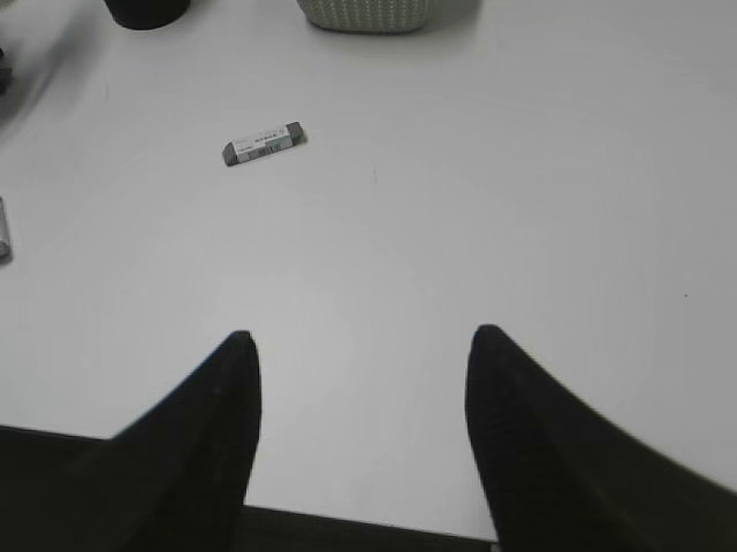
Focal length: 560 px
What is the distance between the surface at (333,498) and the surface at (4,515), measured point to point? 27.4 centimeters.
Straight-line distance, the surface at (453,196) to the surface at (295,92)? 16.5 centimeters.
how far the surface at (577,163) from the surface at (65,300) 37.4 centimeters.
